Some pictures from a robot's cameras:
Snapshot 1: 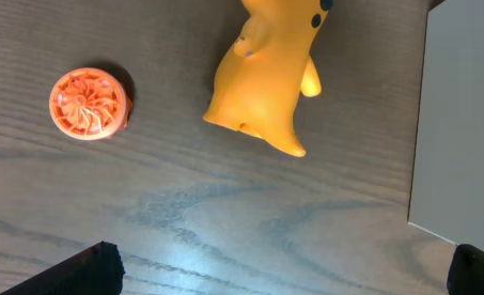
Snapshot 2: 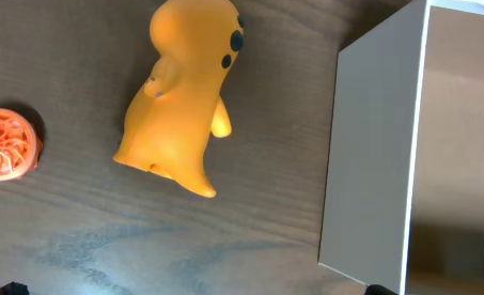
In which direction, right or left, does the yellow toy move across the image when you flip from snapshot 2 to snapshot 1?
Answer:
Right.
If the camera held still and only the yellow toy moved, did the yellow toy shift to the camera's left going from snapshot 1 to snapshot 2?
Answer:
Yes.
